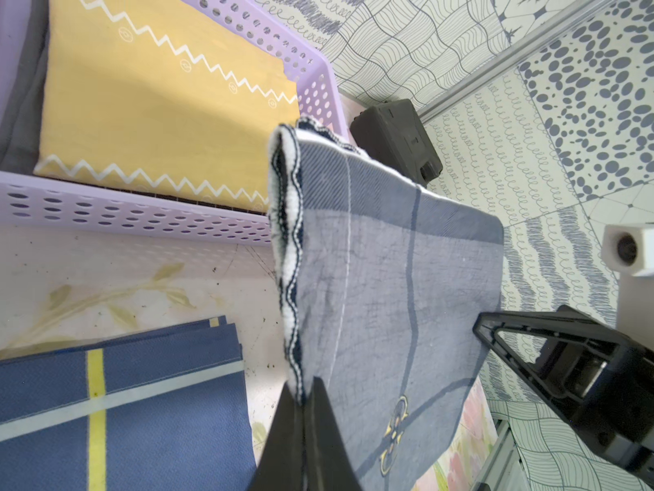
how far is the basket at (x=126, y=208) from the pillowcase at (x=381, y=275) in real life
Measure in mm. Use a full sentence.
The distance separating the pillowcase at (x=381, y=275) and the basket at (x=126, y=208) is roughly 166 millimeters.
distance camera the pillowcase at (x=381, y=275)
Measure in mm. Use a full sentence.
The pillowcase at (x=381, y=275) appears at a camera distance of 142 millimeters.
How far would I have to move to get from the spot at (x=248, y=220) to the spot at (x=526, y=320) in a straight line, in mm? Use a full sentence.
The spot at (x=248, y=220) and the spot at (x=526, y=320) are 242 millimeters apart.
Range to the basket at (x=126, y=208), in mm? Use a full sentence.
Looking through the camera, the basket at (x=126, y=208) is about 169 millimeters away.
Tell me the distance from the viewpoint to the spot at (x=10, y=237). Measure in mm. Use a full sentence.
From the viewpoint of this photo, the spot at (x=10, y=237) is 165 millimeters away.
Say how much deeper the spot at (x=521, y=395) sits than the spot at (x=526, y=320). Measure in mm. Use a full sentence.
With the spot at (x=526, y=320) set to zero depth, the spot at (x=521, y=395) sits at 389 millimeters.
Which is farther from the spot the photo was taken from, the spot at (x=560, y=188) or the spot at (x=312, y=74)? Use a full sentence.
Of the spot at (x=560, y=188) and the spot at (x=312, y=74), the one with the larger depth is the spot at (x=560, y=188).
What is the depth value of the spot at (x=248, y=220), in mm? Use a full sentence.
The spot at (x=248, y=220) has a depth from the camera of 221 millimeters.
